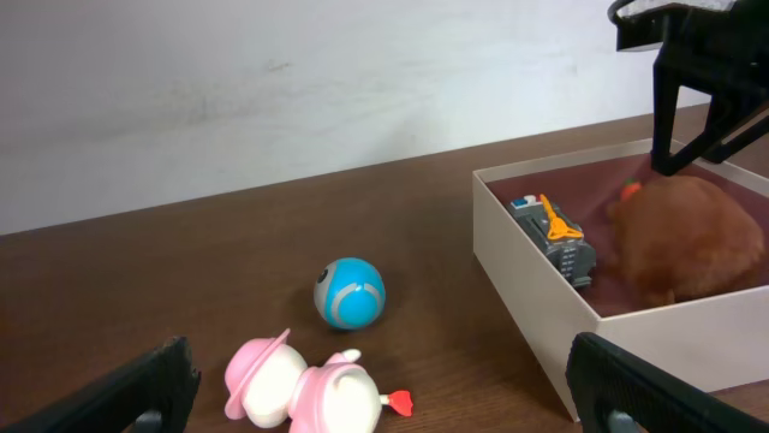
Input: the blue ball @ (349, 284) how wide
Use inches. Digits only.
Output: 2.2
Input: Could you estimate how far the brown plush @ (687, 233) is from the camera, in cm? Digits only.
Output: 28.8
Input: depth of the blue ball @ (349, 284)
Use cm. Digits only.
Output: 30.3
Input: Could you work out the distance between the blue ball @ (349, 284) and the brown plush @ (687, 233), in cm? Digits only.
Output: 25.7
